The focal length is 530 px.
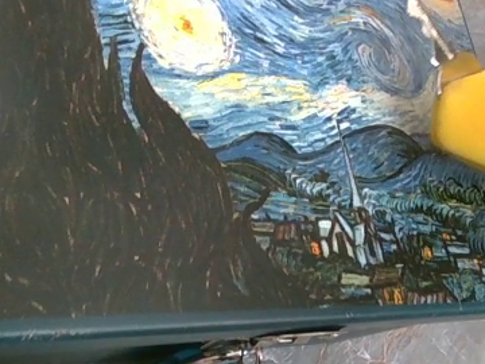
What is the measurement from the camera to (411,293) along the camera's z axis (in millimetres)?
117

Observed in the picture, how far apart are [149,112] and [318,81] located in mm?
48

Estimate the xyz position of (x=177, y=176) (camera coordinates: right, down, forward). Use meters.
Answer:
(-0.012, -0.001, 0.093)

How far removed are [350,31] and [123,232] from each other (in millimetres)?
89

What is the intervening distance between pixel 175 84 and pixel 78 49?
1.9 centimetres

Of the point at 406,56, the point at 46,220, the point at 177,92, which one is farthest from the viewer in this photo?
the point at 406,56

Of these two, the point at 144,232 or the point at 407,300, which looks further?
the point at 407,300

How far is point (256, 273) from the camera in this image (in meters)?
0.10

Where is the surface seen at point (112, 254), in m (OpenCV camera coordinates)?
(-0.020, 0.011, 0.081)

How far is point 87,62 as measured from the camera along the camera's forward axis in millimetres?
92

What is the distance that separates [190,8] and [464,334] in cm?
20.3

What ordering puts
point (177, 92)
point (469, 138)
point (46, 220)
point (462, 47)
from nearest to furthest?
point (46, 220) < point (177, 92) < point (469, 138) < point (462, 47)

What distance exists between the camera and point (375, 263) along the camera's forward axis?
0.11m

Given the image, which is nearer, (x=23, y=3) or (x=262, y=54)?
(x=23, y=3)

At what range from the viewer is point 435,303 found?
121 mm

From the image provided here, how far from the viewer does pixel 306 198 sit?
0.11 m

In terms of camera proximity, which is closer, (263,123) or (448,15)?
(263,123)

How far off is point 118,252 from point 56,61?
0.111ft

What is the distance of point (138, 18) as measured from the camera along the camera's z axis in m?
0.10

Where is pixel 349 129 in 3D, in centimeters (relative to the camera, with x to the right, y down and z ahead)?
(2.5, -1.2, 12.6)

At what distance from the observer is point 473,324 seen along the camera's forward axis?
25.0cm

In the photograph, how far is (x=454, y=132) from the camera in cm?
12.7
